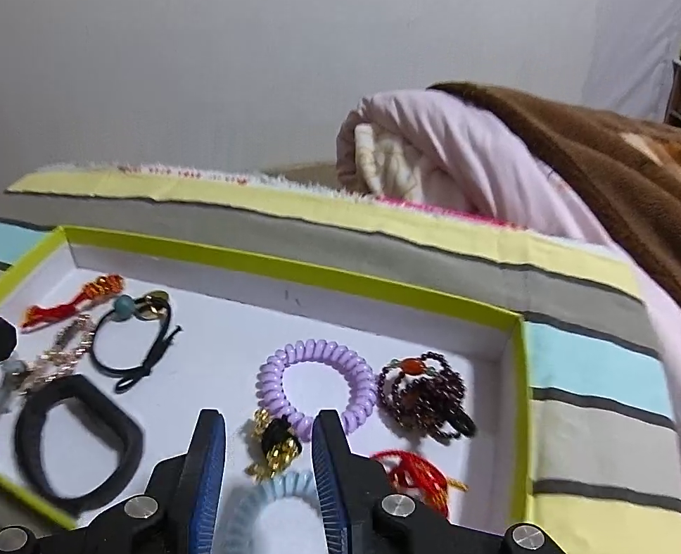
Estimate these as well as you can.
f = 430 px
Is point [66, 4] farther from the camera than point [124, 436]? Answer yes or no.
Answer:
Yes
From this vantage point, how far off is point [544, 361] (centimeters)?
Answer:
Roughly 21.1 cm
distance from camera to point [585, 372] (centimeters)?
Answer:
Roughly 20.6 cm
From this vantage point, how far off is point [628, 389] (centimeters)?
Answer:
Roughly 19.8 cm
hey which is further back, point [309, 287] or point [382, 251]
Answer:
Point [382, 251]
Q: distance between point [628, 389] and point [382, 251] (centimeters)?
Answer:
Roughly 17.5 cm
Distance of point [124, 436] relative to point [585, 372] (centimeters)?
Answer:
Roughly 22.9 cm
